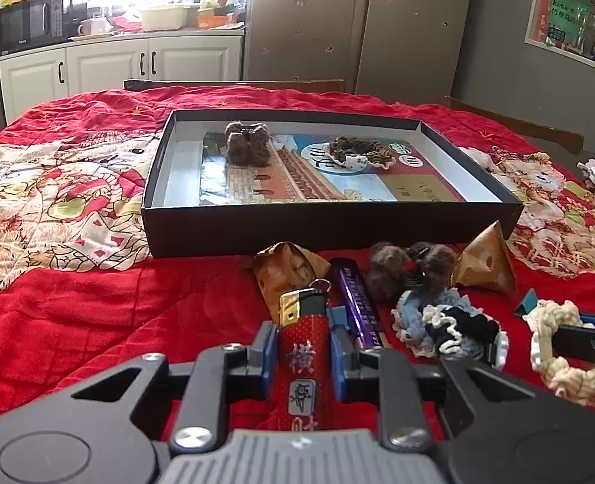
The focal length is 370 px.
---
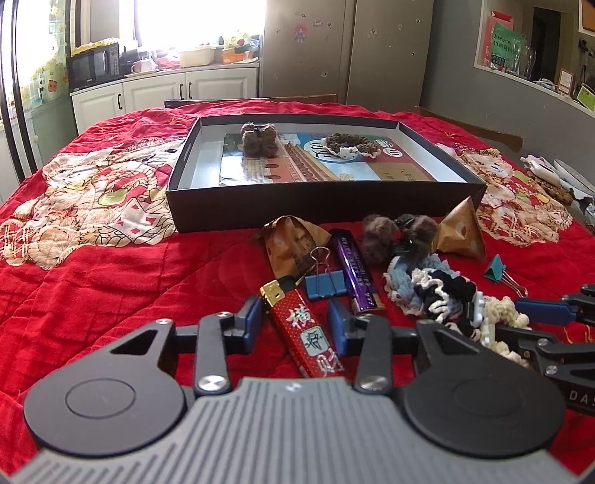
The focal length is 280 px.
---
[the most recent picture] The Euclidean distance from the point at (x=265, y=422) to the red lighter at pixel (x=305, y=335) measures 0.09 metres.
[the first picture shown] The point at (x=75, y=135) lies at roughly 0.41 metres from the camera.
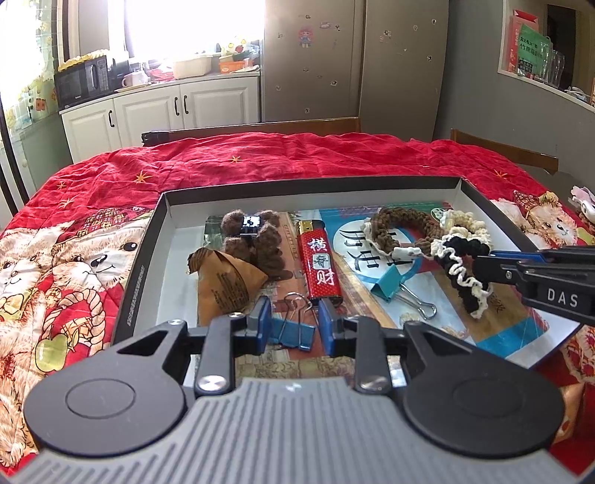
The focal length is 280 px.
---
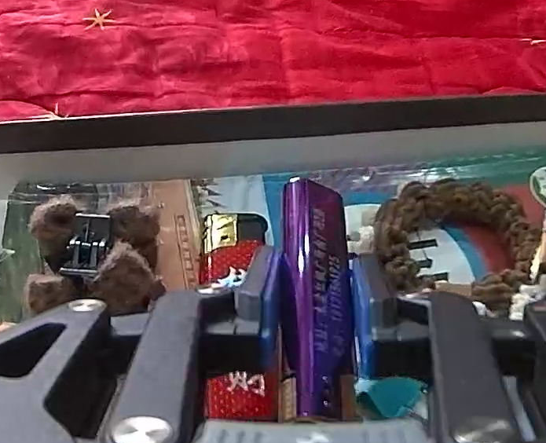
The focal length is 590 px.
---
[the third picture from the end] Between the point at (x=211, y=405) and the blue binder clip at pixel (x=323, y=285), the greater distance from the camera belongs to the blue binder clip at pixel (x=323, y=285).
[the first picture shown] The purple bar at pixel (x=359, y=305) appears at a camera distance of 0.22 metres.
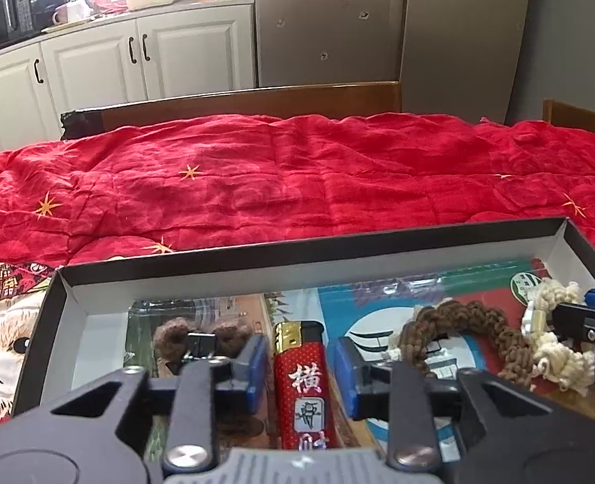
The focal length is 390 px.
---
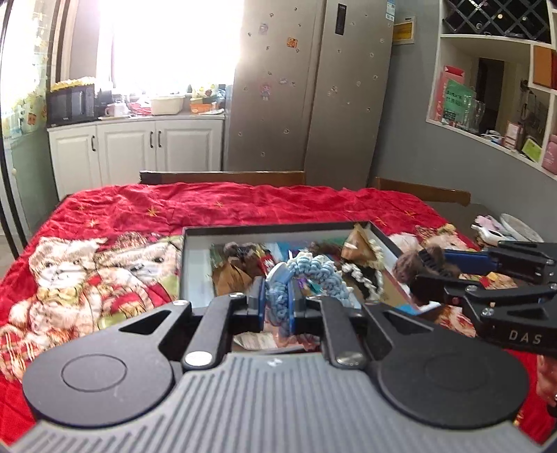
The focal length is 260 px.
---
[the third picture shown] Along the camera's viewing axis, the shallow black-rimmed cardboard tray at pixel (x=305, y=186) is 0.25 metres out.
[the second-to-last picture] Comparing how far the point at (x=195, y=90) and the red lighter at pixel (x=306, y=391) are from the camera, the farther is the point at (x=195, y=90).
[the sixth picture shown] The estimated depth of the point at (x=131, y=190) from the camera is 0.50 metres.
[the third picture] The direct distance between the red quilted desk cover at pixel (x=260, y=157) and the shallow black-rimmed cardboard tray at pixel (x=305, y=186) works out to 0.15 metres.
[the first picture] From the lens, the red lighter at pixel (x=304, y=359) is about 0.13 metres away.
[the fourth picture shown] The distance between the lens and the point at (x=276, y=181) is 0.24 metres.
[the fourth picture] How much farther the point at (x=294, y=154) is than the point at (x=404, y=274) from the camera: 0.04 metres.
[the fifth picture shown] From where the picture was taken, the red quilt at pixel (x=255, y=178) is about 0.31 metres away.
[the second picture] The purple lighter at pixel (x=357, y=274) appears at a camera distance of 0.18 metres.
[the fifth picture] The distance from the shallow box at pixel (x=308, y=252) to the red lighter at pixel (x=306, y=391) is 0.07 metres.
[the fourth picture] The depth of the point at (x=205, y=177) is 0.24 metres.
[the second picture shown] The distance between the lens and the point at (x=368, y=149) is 0.33 metres.
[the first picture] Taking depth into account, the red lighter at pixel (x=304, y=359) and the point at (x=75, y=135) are 0.45 metres apart.
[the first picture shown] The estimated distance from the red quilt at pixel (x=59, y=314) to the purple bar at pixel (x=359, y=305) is 0.19 metres.
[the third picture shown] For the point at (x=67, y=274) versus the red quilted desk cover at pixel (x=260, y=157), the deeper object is the red quilted desk cover at pixel (x=260, y=157).
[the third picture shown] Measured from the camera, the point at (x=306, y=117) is 1.21 metres away.
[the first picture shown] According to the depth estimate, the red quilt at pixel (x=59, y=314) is 0.19 metres from the camera.
